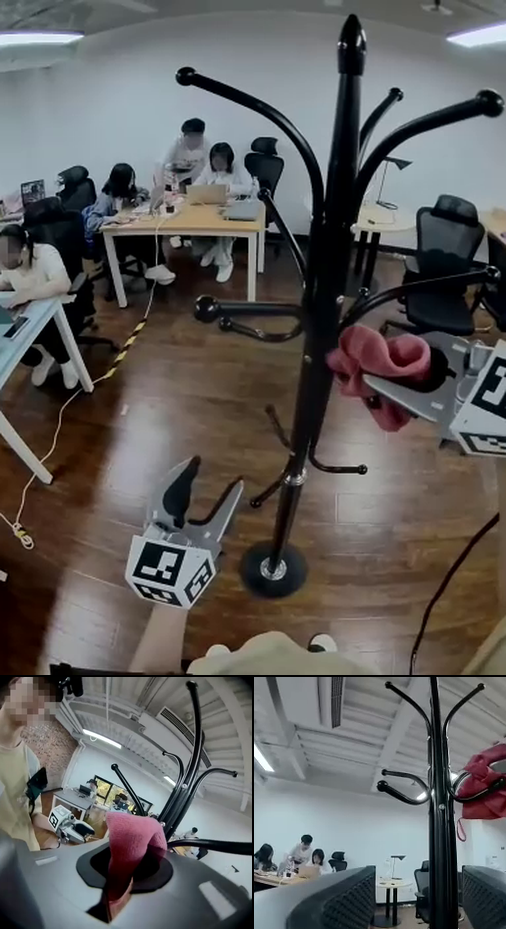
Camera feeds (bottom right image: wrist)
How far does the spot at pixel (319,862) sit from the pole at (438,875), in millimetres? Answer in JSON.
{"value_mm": 2697}
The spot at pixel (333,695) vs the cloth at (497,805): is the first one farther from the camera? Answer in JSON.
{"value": true}
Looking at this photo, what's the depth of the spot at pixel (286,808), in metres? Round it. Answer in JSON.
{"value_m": 3.23}
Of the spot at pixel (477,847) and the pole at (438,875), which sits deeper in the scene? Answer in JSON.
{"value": "spot at pixel (477,847)"}
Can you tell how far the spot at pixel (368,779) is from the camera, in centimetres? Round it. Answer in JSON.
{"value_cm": 369}
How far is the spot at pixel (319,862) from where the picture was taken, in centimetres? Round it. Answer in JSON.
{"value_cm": 250}
